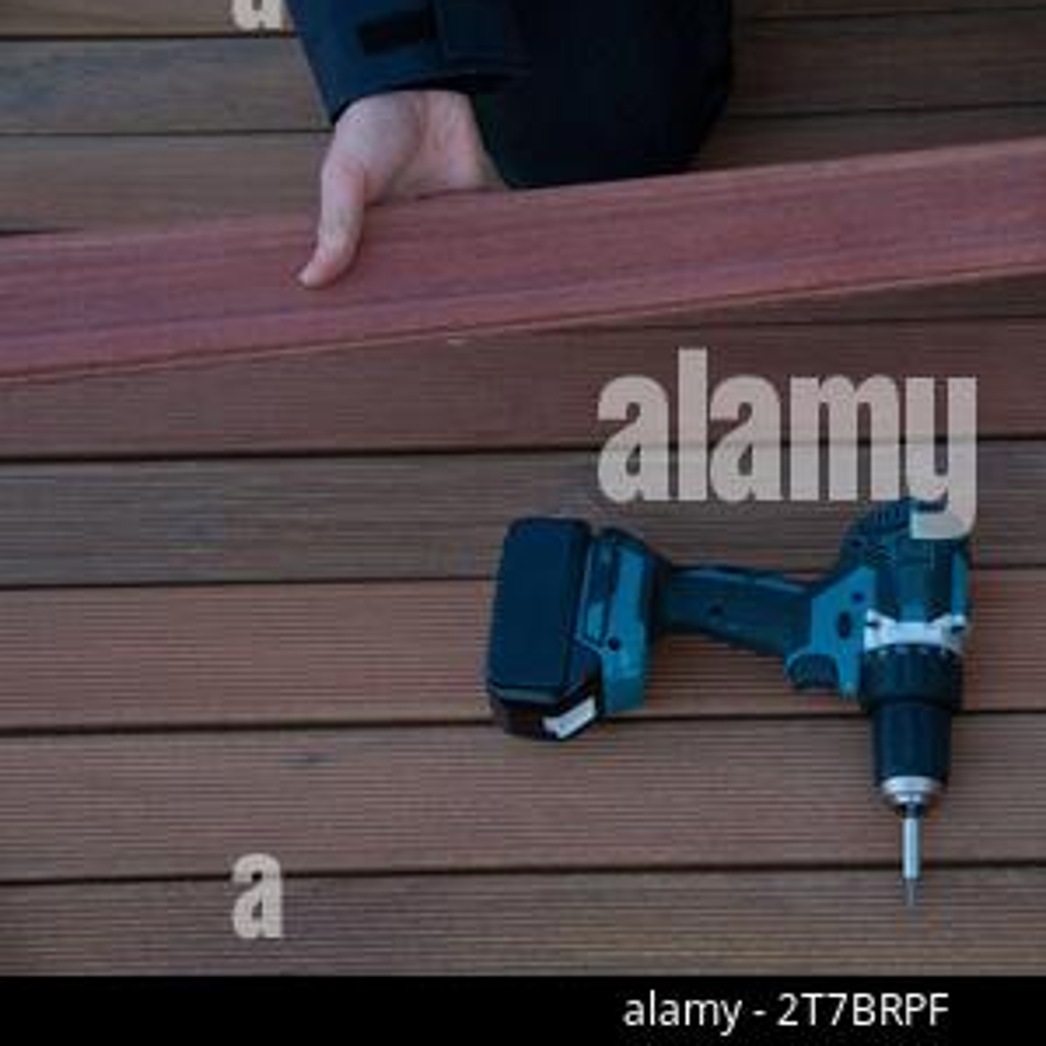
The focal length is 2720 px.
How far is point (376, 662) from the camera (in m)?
1.44
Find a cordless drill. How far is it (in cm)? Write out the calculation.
Pixel: (809, 627)
Edge pixels: (495, 610), (960, 659)
Size in pixels = √((960 − 495)² + (659 − 610)²) = 468 px
Actual size ≈ 24.0 cm
Distance from the camera = focal length × actual size / size in pixels = 2720 × 24.0 / 468 = 139.5 cm
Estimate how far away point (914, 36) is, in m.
1.74
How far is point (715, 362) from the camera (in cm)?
155.1
